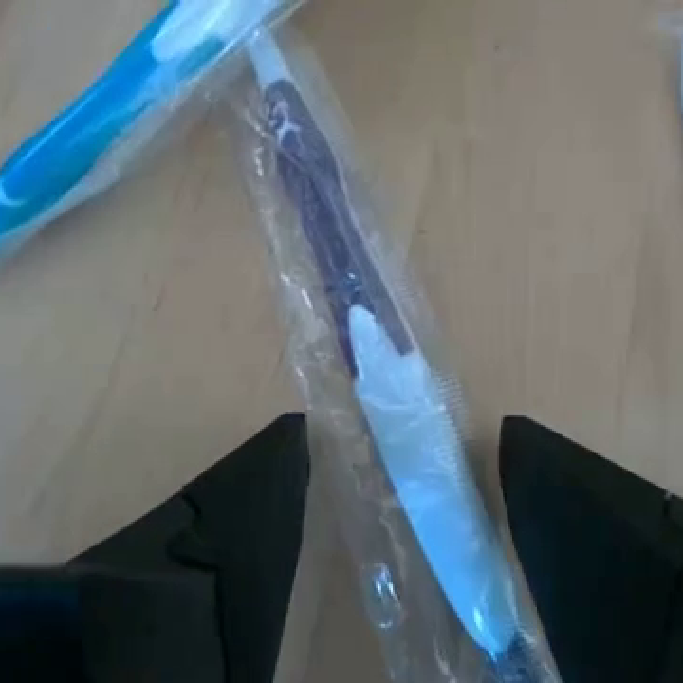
Q1. If the photo is revealed on screen with an upward wipe, which of the blue toothbrush seen at (59, 162) or the wrapped purple-and-white toothbrush seen at (374, 397) shows up first?
A1. the wrapped purple-and-white toothbrush

Q2. To pass between the blue toothbrush seen at (59, 162) and the wrapped purple-and-white toothbrush seen at (374, 397) without going around either, which side of the blue toothbrush seen at (59, 162) should the fingers skim past, left or right?
A2. right

Q3. To switch this shot from landscape to portrait, suppose you rotate it a quarter turn to the right, clockwise. Would the blue toothbrush seen at (59, 162) then sit below or above the wrapped purple-and-white toothbrush seen at (374, 397)?
A3. above

